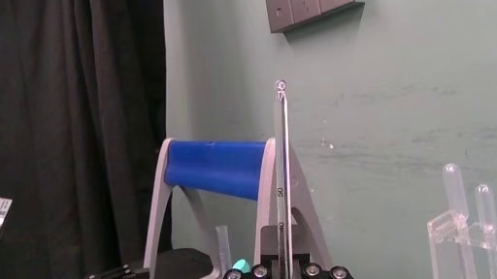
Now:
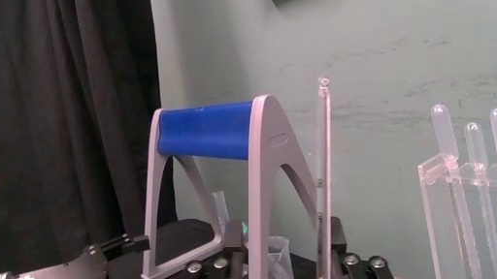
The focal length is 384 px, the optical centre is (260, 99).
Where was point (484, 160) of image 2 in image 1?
[494, 222]
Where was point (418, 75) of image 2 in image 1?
[426, 121]
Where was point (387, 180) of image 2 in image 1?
[389, 224]
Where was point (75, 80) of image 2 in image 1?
[84, 99]
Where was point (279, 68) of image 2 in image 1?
[287, 102]
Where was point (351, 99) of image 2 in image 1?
[358, 139]
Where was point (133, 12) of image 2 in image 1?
[147, 35]
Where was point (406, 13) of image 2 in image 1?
[417, 60]
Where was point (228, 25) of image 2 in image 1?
[239, 56]
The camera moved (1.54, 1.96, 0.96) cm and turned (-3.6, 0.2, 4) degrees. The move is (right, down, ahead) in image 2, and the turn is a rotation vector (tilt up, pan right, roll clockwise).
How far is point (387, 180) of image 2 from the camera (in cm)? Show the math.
Same point in image 1: (389, 224)
Lens distortion: small
With the camera's turn undone = (389, 224) rotated by (3.6, -0.2, -4) degrees = (393, 189)
Shift in y = 189 - 180 = 9 px, too small to triangulate
Depth by eye: about 77.1 cm
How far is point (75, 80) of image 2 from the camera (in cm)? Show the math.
Same point in image 1: (84, 99)
Lens distortion: small
With the camera's turn undone = (84, 99) rotated by (3.6, -0.2, -4) degrees = (82, 87)
Shift in x = 82 - 75 = 7 px, too small to triangulate
Depth by eye: about 105.4 cm
